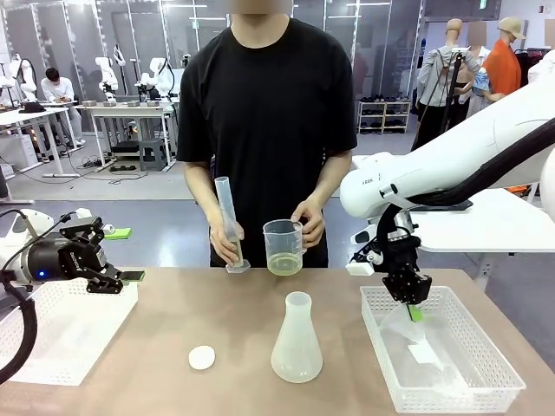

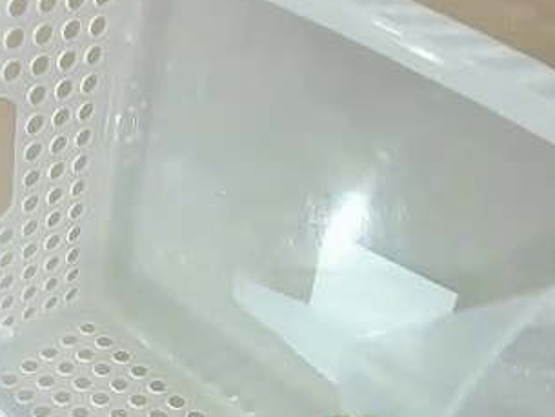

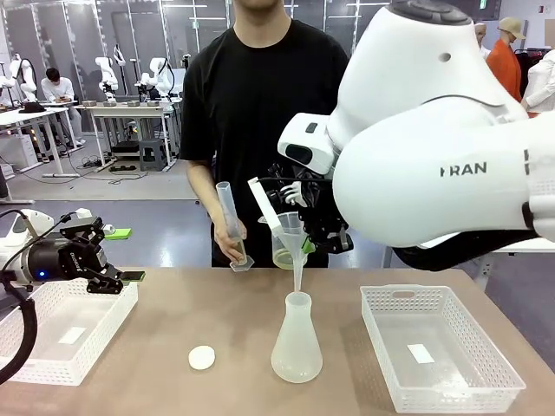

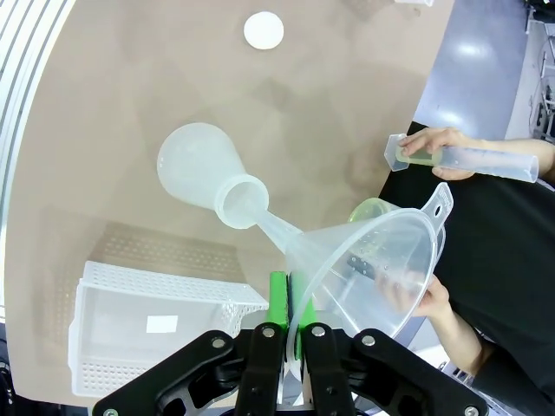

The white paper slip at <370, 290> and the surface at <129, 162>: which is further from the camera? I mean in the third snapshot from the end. The surface at <129, 162>
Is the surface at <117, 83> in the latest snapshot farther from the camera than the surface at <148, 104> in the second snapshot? Yes
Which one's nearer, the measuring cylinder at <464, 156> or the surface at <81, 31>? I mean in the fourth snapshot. The surface at <81, 31>
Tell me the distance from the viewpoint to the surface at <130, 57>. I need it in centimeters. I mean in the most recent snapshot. 31.0cm
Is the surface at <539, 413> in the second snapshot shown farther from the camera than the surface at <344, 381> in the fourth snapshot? Yes
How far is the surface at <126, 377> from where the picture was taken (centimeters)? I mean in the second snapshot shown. 29.2cm
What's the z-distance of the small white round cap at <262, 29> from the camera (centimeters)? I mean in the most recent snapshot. 36.5cm
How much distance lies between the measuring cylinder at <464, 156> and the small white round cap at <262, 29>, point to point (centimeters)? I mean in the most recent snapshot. 32.3cm
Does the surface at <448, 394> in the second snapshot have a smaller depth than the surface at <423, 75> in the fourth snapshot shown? Yes
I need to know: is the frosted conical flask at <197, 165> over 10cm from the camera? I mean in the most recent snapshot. Yes
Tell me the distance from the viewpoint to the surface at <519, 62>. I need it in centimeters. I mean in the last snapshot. 248.1cm
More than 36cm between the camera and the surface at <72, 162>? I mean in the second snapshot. No
